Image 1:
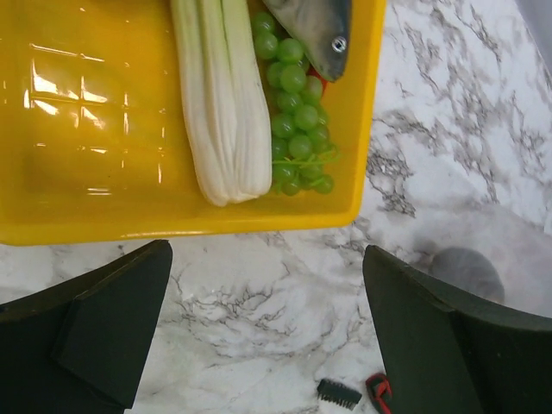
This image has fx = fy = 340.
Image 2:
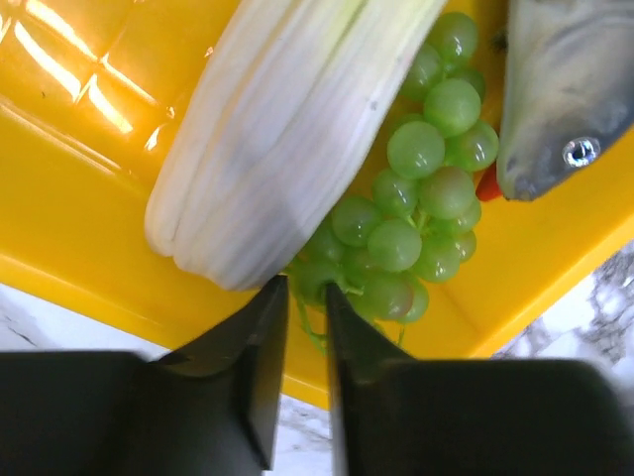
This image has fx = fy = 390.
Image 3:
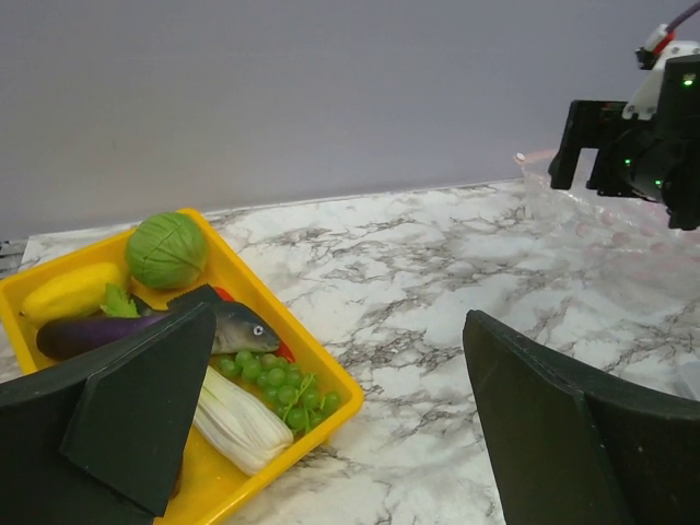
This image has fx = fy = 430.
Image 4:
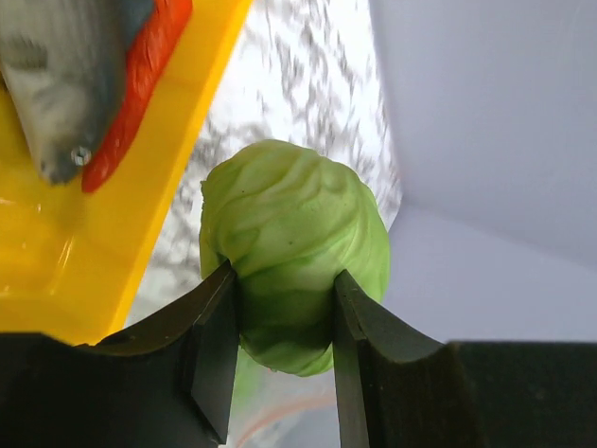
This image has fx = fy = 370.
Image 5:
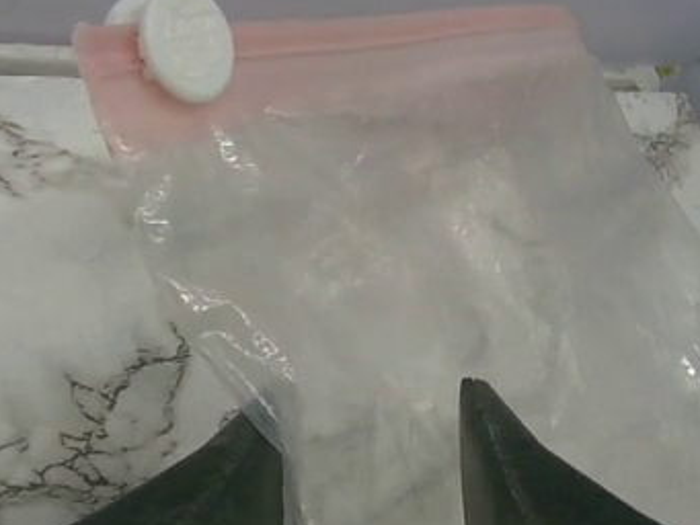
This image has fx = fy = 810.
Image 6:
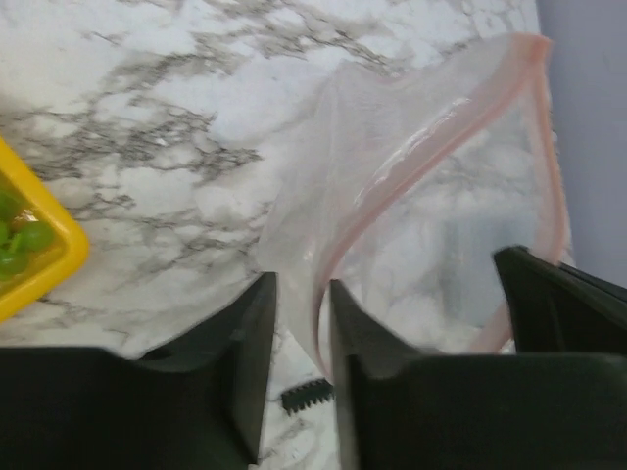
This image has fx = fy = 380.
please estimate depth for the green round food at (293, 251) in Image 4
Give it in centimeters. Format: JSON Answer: {"answer_cm": 12}
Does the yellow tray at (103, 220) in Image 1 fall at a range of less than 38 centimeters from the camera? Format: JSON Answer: {"answer": true}
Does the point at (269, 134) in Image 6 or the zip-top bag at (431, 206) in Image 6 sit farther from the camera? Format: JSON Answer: {"answer": "zip-top bag at (431, 206) in Image 6"}
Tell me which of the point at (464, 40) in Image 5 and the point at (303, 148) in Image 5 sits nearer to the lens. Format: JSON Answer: {"answer": "point at (303, 148) in Image 5"}
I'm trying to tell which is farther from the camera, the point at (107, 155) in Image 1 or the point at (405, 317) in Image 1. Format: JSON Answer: {"answer": "point at (107, 155) in Image 1"}
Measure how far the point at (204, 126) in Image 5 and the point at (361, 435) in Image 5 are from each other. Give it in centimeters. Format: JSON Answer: {"answer_cm": 9}
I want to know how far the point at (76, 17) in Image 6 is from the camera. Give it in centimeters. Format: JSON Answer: {"answer_cm": 29}
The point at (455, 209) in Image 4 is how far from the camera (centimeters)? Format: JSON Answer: {"answer_cm": 92}
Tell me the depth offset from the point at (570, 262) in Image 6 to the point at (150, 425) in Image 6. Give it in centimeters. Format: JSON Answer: {"answer_cm": -63}
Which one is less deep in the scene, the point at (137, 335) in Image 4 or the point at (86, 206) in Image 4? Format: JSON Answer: {"answer": "point at (137, 335) in Image 4"}
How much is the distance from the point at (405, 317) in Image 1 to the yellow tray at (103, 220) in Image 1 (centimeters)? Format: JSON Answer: {"answer_cm": 16}
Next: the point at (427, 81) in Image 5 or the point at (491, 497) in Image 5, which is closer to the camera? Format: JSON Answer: {"answer": "point at (491, 497) in Image 5"}
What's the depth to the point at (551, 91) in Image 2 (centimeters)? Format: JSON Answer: {"answer_cm": 11}
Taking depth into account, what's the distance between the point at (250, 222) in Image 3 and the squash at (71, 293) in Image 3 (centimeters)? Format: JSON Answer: {"answer_cm": 27}
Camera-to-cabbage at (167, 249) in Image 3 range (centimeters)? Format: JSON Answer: {"answer_cm": 50}
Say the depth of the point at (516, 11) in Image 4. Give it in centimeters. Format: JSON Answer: {"answer_cm": 41}
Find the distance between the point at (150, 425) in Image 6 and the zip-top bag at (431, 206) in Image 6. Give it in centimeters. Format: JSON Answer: {"answer_cm": 47}
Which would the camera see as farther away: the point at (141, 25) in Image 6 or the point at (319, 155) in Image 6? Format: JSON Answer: {"answer": "point at (319, 155) in Image 6"}
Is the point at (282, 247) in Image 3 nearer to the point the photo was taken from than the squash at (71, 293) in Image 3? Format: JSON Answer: {"answer": false}
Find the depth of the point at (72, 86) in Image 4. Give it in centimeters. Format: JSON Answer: {"answer_cm": 19}
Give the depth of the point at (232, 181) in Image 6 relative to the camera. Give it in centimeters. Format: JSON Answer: {"answer_cm": 35}
